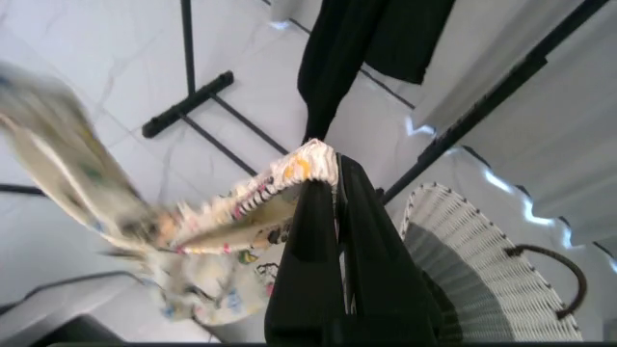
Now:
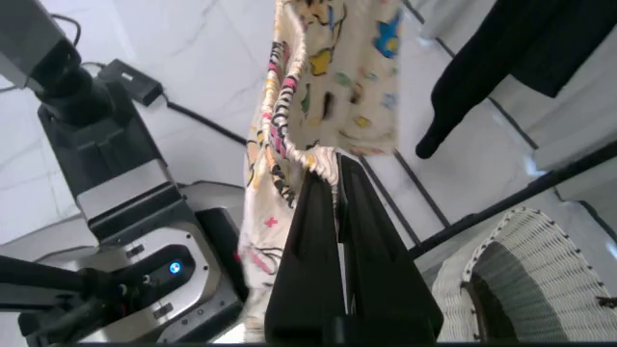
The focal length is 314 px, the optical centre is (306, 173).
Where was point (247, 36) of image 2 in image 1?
[64, 63]
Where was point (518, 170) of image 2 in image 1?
[402, 131]
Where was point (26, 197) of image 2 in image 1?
out of view
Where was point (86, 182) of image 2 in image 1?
out of view
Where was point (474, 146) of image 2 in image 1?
[357, 119]
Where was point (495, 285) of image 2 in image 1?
[418, 258]
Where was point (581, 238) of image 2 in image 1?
[467, 175]
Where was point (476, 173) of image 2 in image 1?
[367, 146]
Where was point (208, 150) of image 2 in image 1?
[54, 226]
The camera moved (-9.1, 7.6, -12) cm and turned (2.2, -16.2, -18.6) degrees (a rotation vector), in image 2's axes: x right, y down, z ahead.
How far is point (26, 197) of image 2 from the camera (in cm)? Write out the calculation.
In image 1: out of view, so can't triangulate
Estimated depth ≈ 96.0 cm
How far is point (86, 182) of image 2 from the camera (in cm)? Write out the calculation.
In image 1: out of view, so can't triangulate
Estimated depth ≈ 51.3 cm
